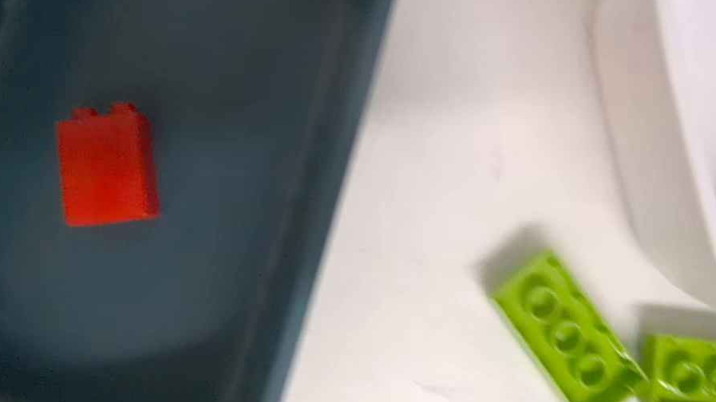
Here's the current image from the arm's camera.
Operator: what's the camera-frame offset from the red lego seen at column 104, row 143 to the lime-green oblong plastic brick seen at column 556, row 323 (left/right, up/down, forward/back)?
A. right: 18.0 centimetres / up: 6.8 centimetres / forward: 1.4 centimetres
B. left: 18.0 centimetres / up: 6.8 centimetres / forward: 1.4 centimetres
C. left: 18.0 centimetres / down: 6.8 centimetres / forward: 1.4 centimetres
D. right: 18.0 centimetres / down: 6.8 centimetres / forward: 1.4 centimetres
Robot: D. right: 18.0 centimetres / down: 6.8 centimetres / forward: 1.4 centimetres
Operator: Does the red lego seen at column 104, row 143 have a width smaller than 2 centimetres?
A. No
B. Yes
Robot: A. No
